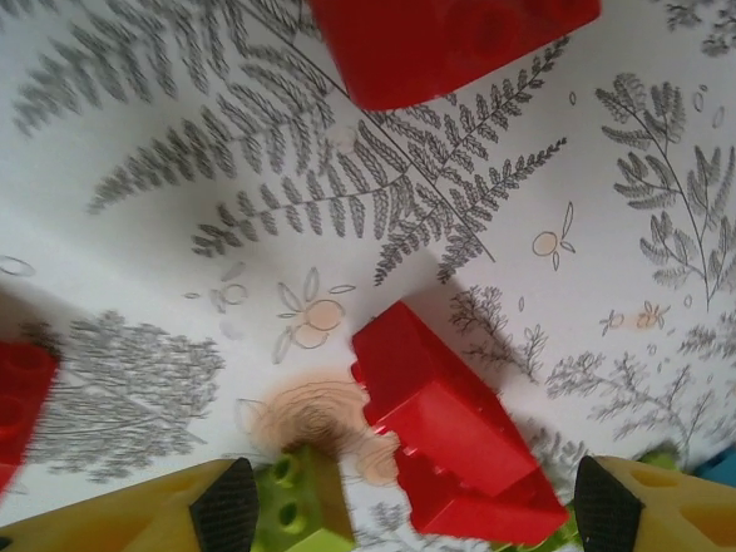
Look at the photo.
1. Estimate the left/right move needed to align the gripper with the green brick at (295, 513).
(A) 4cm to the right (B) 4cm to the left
B
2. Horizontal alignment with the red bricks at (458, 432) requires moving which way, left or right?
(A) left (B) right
B
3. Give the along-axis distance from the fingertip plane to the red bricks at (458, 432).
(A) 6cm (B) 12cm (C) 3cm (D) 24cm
C
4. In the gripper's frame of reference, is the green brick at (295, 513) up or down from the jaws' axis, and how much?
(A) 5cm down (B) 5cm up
A
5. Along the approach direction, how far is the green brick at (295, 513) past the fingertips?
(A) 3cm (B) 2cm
A
